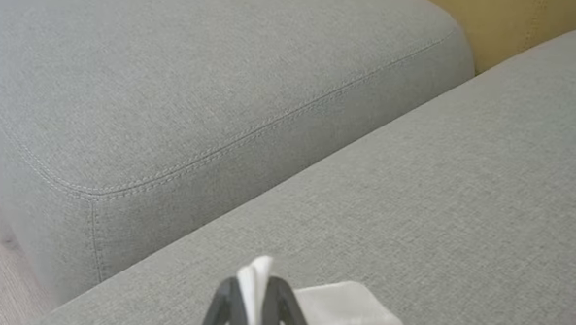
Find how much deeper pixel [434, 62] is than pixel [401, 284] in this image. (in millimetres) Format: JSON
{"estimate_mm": 351}
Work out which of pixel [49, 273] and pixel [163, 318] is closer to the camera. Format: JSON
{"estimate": "pixel [163, 318]"}
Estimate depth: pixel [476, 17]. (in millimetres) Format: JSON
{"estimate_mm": 685}
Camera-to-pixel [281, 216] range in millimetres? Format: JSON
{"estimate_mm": 316}
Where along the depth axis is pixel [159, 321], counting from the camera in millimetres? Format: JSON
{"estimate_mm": 241}
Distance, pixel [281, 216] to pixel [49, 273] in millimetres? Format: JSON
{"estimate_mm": 270}
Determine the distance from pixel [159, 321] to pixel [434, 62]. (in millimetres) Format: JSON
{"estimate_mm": 475}
